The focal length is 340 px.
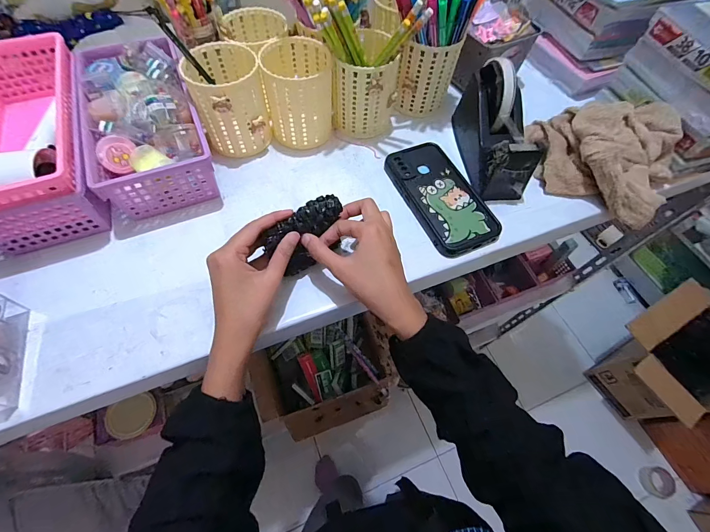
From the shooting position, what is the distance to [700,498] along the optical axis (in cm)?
119.4

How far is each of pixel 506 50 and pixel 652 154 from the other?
0.23 meters

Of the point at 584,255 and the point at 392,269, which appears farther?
the point at 584,255

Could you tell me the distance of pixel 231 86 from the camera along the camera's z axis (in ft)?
1.21

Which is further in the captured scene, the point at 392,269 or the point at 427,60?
the point at 427,60

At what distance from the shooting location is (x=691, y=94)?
394mm

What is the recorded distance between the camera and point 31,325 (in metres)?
0.32

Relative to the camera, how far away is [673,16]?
39.8 cm

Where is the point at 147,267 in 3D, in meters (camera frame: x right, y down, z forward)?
(-0.223, 0.001, 0.362)

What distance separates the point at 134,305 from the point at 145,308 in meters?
0.01

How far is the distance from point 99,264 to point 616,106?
633 millimetres

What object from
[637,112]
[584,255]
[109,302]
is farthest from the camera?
[584,255]

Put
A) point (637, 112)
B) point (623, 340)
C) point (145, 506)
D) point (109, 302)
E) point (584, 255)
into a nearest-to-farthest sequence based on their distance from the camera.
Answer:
point (145, 506) < point (109, 302) < point (637, 112) < point (584, 255) < point (623, 340)

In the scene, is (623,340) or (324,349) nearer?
(324,349)

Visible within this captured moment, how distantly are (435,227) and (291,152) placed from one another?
22.0 cm

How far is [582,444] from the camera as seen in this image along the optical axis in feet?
4.85

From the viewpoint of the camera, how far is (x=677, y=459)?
122.1 cm

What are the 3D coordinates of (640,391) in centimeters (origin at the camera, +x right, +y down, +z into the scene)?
(100.4, 44.2, 118.7)

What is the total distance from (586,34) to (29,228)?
73.3 centimetres

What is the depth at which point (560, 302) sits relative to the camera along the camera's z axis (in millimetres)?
1509

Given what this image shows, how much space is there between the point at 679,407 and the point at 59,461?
1.56 m

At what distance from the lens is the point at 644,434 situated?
1295 millimetres

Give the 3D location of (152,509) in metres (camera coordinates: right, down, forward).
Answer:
(-0.159, 0.191, 0.264)
